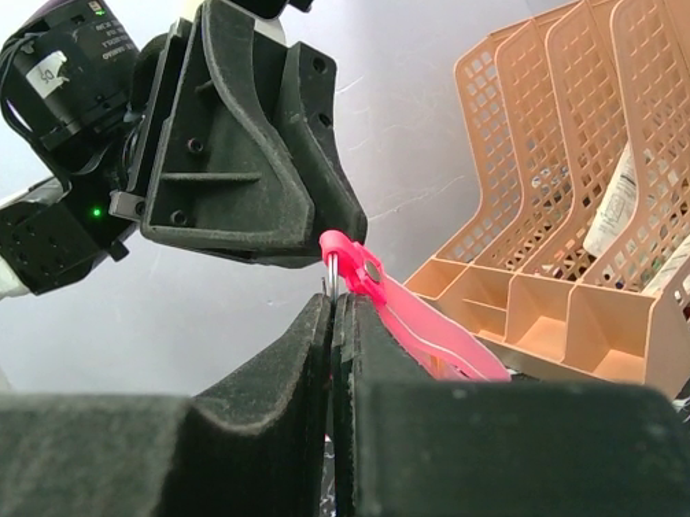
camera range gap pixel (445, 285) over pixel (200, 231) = 0.498 meters
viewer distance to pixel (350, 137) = 0.781 meters
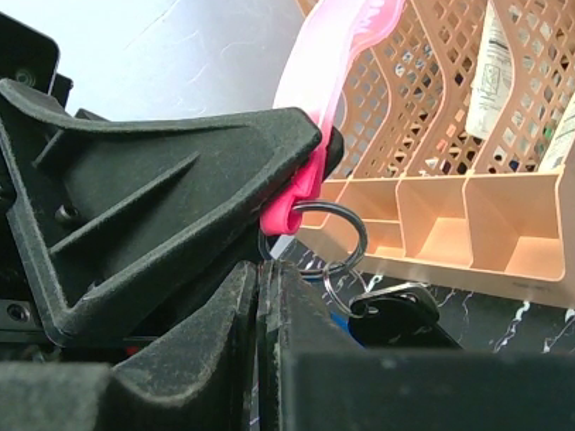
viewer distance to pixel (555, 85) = 0.519 meters
